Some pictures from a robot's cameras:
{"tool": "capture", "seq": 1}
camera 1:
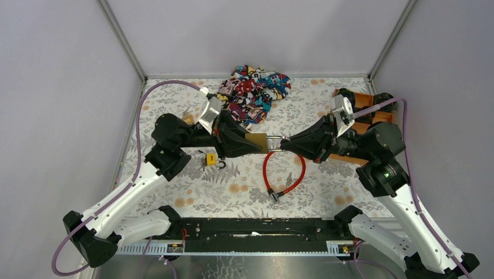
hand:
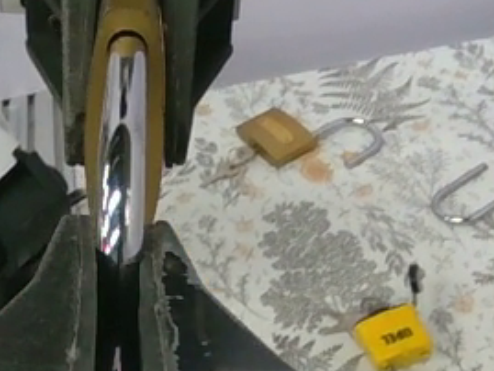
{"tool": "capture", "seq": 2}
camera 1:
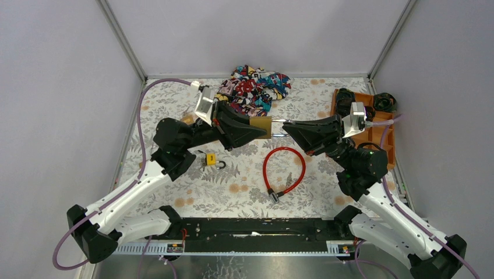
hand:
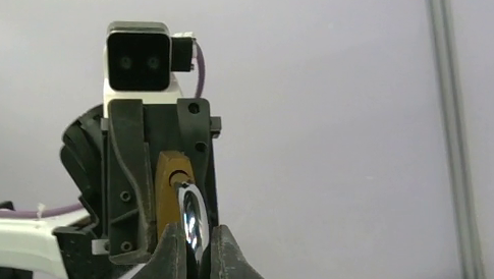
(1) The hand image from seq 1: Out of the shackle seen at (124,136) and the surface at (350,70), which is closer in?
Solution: The shackle seen at (124,136) is closer to the camera.
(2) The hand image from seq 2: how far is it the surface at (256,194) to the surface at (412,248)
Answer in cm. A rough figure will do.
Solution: My estimate is 37 centimeters.
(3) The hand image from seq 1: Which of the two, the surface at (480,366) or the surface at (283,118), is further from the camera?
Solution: That's the surface at (283,118).
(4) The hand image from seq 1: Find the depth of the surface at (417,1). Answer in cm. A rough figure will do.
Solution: Estimated at 93 centimeters.
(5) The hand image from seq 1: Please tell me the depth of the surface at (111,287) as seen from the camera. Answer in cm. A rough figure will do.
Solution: Close to 12 centimeters.
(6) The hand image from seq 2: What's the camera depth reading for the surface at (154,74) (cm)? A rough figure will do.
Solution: About 30 centimeters.
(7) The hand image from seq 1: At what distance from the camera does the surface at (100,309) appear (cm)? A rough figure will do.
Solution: Around 12 centimeters.
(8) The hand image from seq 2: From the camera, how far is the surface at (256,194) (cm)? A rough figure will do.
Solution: Maybe 85 centimeters.
